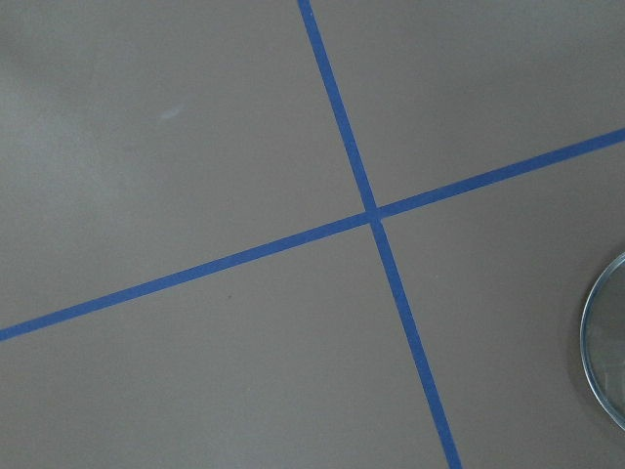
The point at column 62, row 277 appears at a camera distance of 414 mm.
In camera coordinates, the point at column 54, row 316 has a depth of 414 mm.
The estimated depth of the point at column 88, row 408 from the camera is 407 mm.
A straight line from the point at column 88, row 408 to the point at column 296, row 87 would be 342 mm long.
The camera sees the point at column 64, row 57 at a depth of 423 mm.
